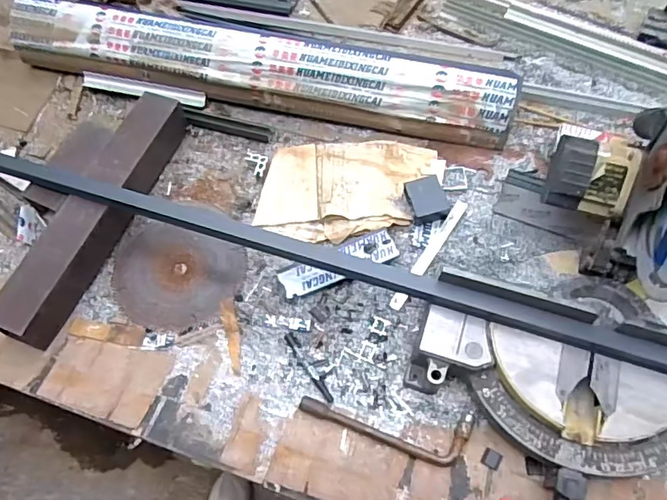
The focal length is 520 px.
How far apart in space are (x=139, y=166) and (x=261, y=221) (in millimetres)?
248

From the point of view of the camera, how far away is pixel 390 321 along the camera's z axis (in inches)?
34.33

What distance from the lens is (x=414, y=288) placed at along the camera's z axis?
82.9 centimetres

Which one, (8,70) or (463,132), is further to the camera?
(8,70)

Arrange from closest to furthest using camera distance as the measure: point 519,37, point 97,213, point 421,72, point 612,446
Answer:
point 612,446 < point 97,213 < point 421,72 < point 519,37

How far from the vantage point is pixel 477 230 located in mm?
938

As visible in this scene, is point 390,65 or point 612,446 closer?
point 612,446

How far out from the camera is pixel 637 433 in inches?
27.85

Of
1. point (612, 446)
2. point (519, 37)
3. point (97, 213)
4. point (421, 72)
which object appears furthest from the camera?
point (519, 37)

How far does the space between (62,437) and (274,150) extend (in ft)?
3.321

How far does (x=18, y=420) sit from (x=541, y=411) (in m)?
1.388

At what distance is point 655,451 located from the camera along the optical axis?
0.716 metres

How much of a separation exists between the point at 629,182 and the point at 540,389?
1.028 ft

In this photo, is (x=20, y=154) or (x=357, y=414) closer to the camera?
(x=357, y=414)

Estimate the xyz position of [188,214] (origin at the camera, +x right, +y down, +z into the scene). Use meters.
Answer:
(-0.252, -0.061, 0.906)

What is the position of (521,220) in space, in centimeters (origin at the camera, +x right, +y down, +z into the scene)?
(33.3, -5.2, 94.3)

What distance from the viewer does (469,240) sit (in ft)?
3.045

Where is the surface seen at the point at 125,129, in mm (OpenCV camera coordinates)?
(-405, -235, 1011)

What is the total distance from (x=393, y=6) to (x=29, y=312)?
0.995 metres

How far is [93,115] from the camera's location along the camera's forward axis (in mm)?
1100

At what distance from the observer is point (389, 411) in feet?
2.631

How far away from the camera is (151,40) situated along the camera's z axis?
1.049 metres

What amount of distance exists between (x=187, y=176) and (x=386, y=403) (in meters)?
0.590
